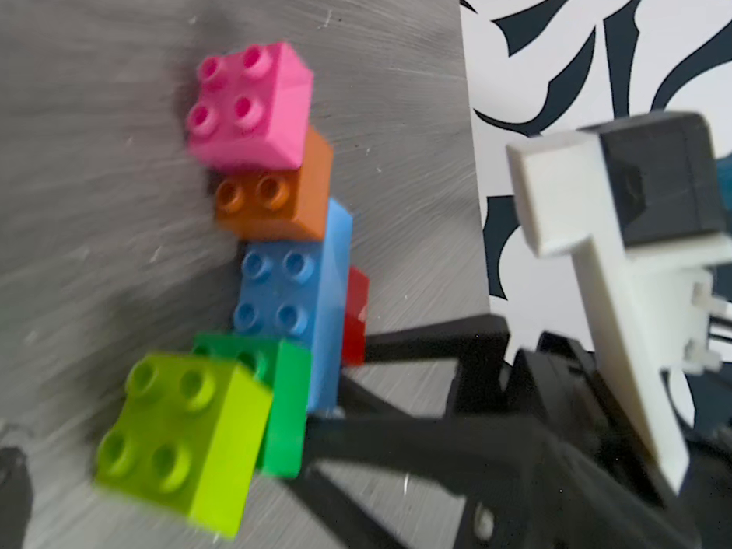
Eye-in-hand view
Query: I'm wondering how far pixel (x=488, y=352) is from pixel (x=478, y=202). In cm, please. Leave out the unit.
Result: 38.9
Query: I'm wondering how far pixel (x=152, y=435) is from pixel (x=695, y=343). In cm, please. Leave out the unit.
Result: 15.1
Query: I'm wondering how far pixel (x=494, y=327) is from pixel (x=197, y=137). In cm, please. Leave out the unit.
Result: 12.7
Query: distance from camera to pixel (x=488, y=352)? In cm, please. Leave out the unit.
Result: 21.0
Query: How much further away from here is pixel (x=494, y=327) than pixel (x=197, y=137)? In cm, please. Leave out the unit.
Result: 6.5
Query: Of the two, pixel (x=339, y=288) and pixel (x=152, y=435), which is closest to the camera?
Result: pixel (x=152, y=435)
Query: In this picture, how far from the camera is pixel (x=478, y=202)? In cm, please. Leave out the unit.
Result: 57.9
Query: I need to know: is pixel (x=695, y=343) over 10 centimetres from the camera? Reply YES or NO.
Result: YES.
